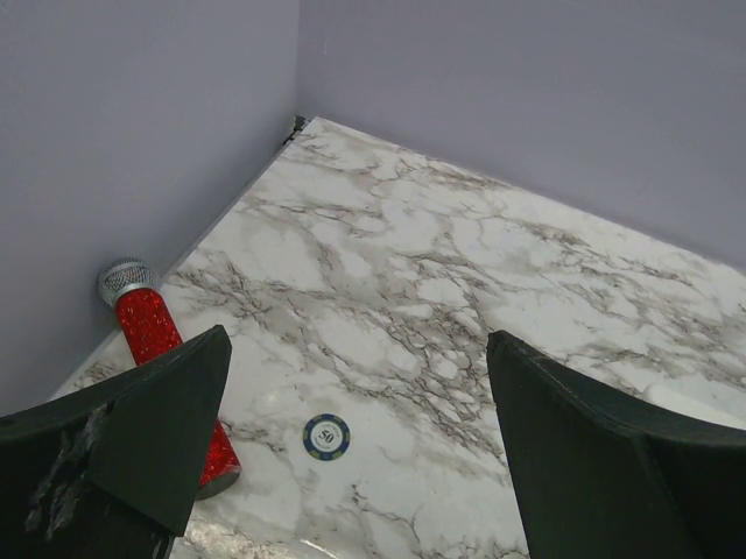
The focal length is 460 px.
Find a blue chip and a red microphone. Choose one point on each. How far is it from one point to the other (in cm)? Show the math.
Blue chip: at (324, 433), depth ~ 38.6 cm
Red microphone: at (128, 284), depth ~ 39.8 cm
Offset across the image ~ 21.4 cm
Depth offset = 39.8 - 38.6 = 1.2 cm
Distance = sqrt(offset across the image**2 + depth offset**2) = sqrt(21.4**2 + 1.2**2) = 21.4 cm
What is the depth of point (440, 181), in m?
0.648
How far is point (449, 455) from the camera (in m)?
0.393
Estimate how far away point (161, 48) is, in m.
0.389
